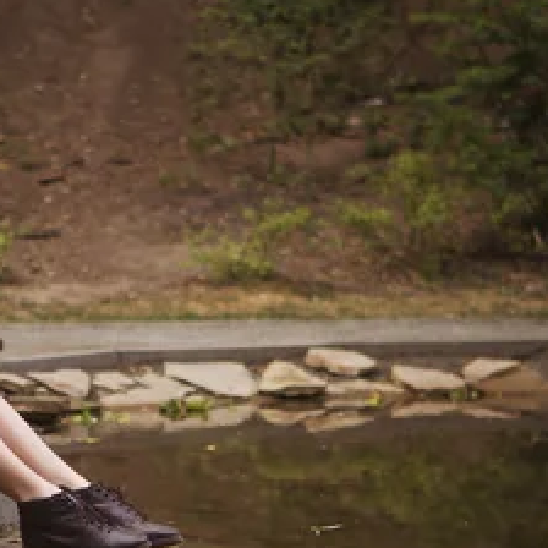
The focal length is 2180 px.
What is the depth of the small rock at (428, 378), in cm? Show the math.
Opposite edges: (390, 375), (467, 386)
True size ~ 40.5 cm
Size in the image = sqrt((467 - 390)**2 + (386 - 375)**2) = 78 px
Depth = focal length * true size / size in the image = 2180 * 40.5 / 78 = 1131.9 cm
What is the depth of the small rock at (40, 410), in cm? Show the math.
Opposite edges: (13, 407), (74, 408)
True size ~ 27.6 cm
Size in the image = sqrt((74 - 13)**2 + (408 - 407)**2) = 61 px
Depth = focal length * true size / size in the image = 2180 * 27.6 / 61 = 986.4 cm
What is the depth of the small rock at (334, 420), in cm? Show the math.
Opposite edges: (303, 426), (373, 415)
True size ~ 33.8 cm
Size in the image = sqrt((373 - 303)**2 + (426 - 415)**2) = 71 px
Depth = focal length * true size / size in the image = 2180 * 33.8 / 71 = 1037.8 cm
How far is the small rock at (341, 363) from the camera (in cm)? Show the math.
Opposite edges: (303, 357), (379, 368)
True size ~ 39.8 cm
Size in the image = sqrt((379 - 303)**2 + (368 - 357)**2) = 77 px
Depth = focal length * true size / size in the image = 2180 * 39.8 / 77 = 1126.8 cm
